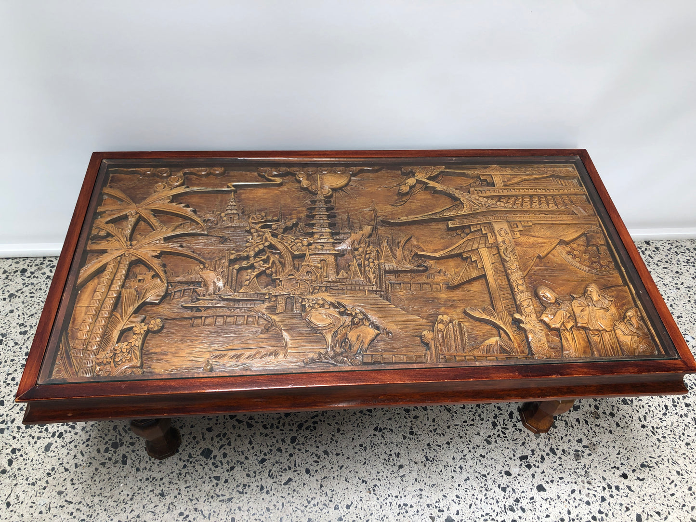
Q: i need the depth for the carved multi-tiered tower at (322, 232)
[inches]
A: Maybe 43.8 in.
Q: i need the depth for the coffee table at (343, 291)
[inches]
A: Maybe 40.7 in.
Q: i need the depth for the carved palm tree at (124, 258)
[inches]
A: Maybe 41.4 in.
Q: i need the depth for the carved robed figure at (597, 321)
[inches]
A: Maybe 39.7 in.
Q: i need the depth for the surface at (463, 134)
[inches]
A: Maybe 49.0 in.
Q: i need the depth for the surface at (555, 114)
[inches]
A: Maybe 47.9 in.
